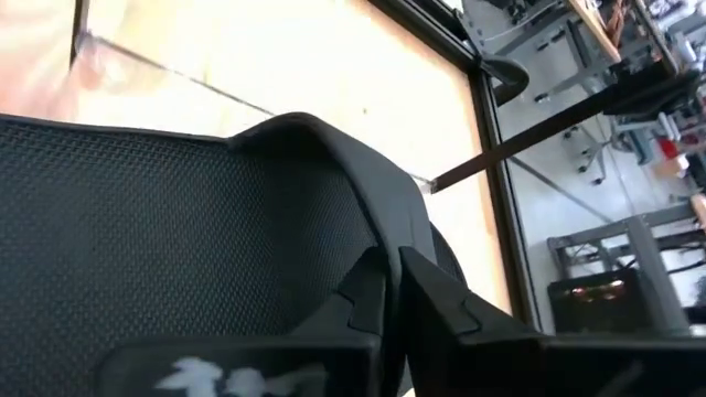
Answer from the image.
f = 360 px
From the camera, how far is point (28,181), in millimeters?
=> The depth is 136 millimeters.
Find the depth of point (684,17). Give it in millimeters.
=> About 2609 millimeters.
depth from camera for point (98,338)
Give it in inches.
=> The depth is 5 inches.
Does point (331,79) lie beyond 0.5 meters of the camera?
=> No.
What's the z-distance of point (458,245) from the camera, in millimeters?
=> The camera is 315 millimeters from point (458,245).
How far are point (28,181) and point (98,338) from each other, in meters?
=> Estimated: 0.07 meters.
